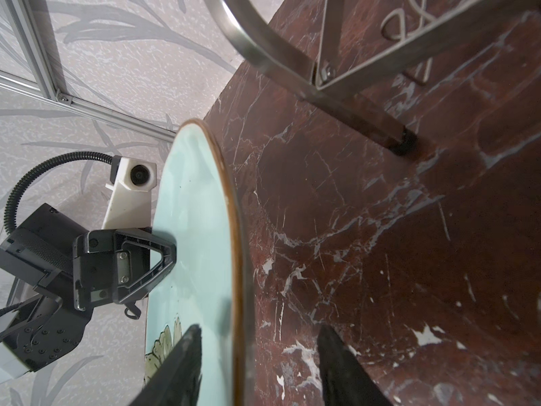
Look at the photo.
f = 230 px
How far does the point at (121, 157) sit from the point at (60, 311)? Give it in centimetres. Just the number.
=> 18
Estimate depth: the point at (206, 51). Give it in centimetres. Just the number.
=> 49
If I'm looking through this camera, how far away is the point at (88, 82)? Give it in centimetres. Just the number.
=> 59
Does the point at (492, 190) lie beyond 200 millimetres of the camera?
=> No
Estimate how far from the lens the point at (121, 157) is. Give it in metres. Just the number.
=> 0.23
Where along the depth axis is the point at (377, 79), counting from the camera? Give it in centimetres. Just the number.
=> 9
